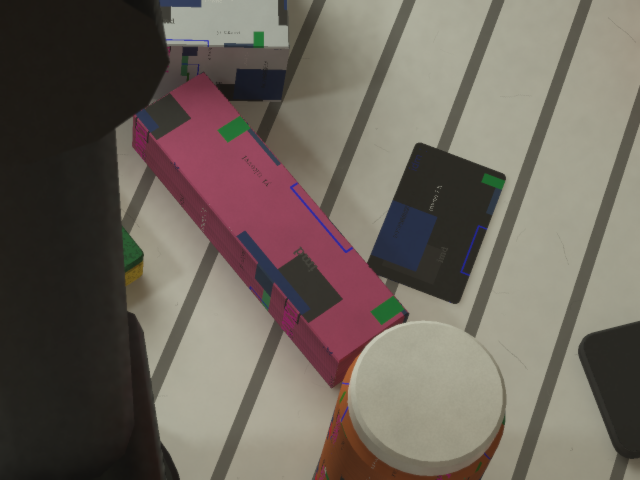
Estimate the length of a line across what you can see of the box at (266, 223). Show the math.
Physical size: about 5.6 cm
Endpoints: (225, 258), (305, 192)
Apparent size = sqrt((305 - 225)^2 + (258 - 192)^2) = 104 px
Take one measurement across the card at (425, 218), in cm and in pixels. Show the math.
Physical size: about 5.4 cm
Endpoints: (390, 205), (482, 240)
Apparent size = sqrt((482 - 390)^2 + (240 - 205)^2) = 98 px
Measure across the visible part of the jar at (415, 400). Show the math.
Physical size: about 7.6 cm
Endpoints: (337, 400), (505, 400)
Apparent size = 505 - 337 = 168 px
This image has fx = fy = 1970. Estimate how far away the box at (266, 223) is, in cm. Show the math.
Depth = focal length * physical size / apparent size = 1970 * 5.6 / 104 = 106.1 cm
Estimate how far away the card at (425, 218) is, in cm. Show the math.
Depth = focal length * physical size / apparent size = 1970 * 5.4 / 98 = 108.6 cm
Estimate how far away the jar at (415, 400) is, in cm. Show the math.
Depth = focal length * physical size / apparent size = 1970 * 7.6 / 168 = 89.1 cm
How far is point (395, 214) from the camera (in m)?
1.076
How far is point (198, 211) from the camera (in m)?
1.046
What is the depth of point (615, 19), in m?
1.148
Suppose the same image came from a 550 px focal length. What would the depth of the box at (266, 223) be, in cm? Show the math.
Depth = focal length * physical size / apparent size = 550 * 5.6 / 104 = 29.6 cm
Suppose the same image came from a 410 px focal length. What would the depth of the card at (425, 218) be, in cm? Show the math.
Depth = focal length * physical size / apparent size = 410 * 5.4 / 98 = 22.6 cm
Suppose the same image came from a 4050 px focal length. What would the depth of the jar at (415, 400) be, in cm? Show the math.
Depth = focal length * physical size / apparent size = 4050 * 7.6 / 168 = 183.2 cm
